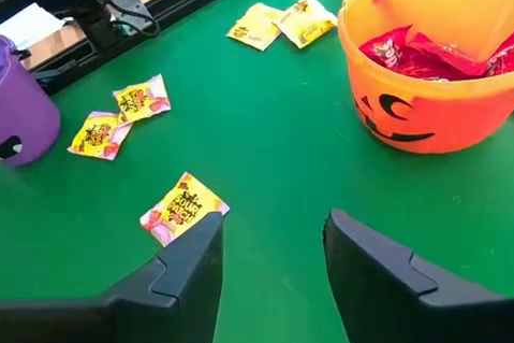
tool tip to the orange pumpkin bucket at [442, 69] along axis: 27.7 cm
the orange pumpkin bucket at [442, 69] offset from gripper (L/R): 19.6 cm right
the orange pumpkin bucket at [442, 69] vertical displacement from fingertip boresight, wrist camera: 2.3 cm up
